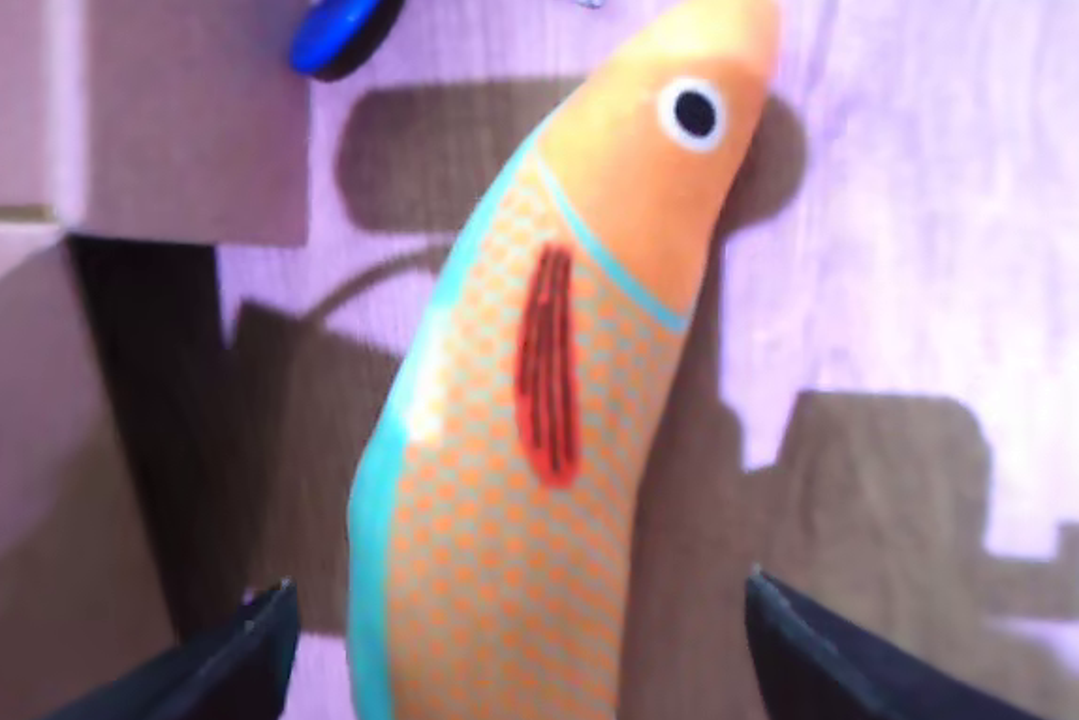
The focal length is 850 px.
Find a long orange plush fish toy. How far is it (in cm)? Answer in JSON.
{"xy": [532, 502], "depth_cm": 13.8}
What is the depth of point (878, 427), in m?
0.164
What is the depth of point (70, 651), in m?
0.152
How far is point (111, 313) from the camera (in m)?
0.223
